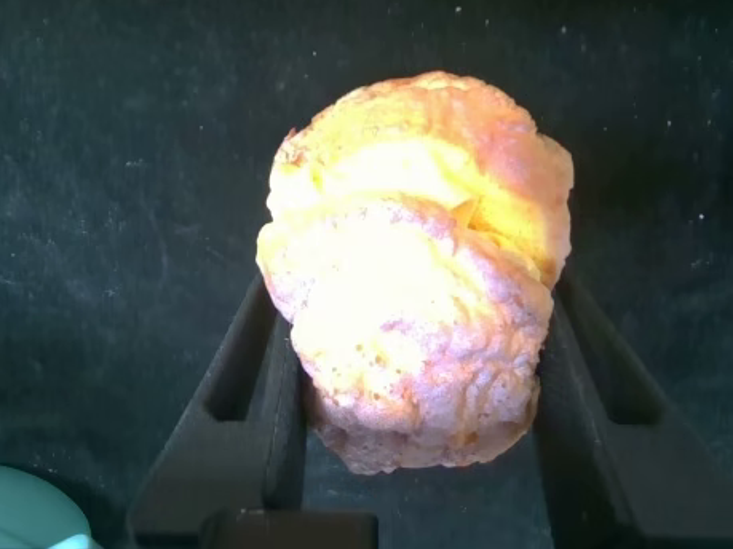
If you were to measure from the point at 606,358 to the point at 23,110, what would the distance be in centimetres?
13.1

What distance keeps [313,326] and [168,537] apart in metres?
0.035

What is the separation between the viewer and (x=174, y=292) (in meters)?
0.137

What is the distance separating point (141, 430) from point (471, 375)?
0.120 metres

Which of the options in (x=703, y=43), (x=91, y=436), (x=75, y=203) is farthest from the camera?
(x=91, y=436)

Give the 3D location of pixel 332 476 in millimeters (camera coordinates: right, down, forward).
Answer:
(-11, 65, 166)

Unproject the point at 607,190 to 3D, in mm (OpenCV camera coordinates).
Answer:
(56, -20, 120)

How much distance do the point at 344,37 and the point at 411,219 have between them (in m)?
0.052

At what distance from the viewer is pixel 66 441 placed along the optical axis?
0.533ft

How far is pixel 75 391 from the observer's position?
0.153 m

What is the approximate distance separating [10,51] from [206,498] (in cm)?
10.5

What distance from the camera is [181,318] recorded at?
14.0 centimetres

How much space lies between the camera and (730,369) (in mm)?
139

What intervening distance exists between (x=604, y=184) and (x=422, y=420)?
0.243ft

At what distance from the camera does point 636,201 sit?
121 mm

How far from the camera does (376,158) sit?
0.084 m

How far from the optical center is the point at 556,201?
90mm

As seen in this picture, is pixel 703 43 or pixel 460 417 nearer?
pixel 460 417

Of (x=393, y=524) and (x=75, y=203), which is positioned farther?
(x=393, y=524)

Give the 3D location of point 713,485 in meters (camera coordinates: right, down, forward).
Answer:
(0.045, 0.027, 0.065)

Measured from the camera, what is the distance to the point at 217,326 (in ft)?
0.462

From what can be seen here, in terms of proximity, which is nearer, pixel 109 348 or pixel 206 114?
pixel 206 114

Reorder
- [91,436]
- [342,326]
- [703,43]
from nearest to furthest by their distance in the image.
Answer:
[342,326]
[703,43]
[91,436]
